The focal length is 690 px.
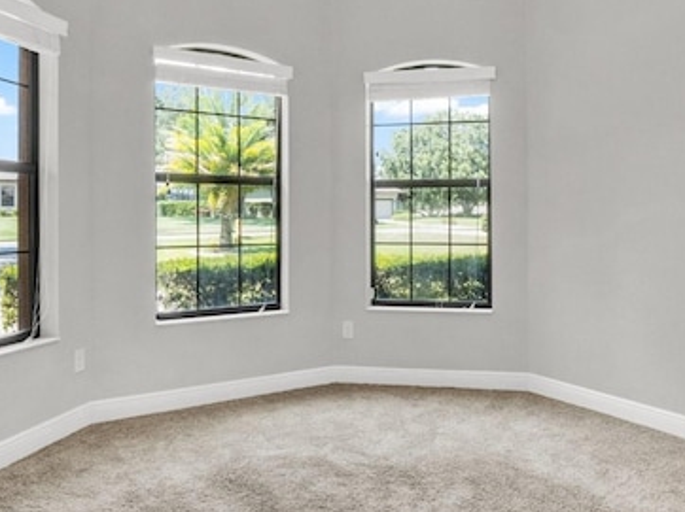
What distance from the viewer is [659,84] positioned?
362 cm

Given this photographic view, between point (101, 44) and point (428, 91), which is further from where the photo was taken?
point (428, 91)

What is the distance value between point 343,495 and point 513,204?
2336 mm

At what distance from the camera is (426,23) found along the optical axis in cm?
451

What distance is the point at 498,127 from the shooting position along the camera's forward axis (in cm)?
447

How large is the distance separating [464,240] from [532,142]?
2.59 ft

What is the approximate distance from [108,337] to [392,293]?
1.85m

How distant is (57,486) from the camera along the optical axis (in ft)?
10.1

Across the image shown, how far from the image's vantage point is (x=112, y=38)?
3891mm

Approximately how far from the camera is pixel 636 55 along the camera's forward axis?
147 inches

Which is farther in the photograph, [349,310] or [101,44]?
[349,310]

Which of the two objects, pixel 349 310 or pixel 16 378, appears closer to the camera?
pixel 16 378

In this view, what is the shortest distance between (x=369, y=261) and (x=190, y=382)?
141cm

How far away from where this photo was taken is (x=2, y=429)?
131 inches

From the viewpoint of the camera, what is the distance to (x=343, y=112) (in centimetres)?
467

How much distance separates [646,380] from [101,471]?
2.84m

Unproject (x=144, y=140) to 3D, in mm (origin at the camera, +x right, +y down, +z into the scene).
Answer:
(-1132, -668, 4022)

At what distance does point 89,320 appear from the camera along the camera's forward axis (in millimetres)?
3899

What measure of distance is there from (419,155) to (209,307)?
5.64ft

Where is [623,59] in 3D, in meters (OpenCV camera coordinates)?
(1.60, -1.12, 3.82)

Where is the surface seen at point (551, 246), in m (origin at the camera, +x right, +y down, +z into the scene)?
(1.33, -0.06, 4.31)
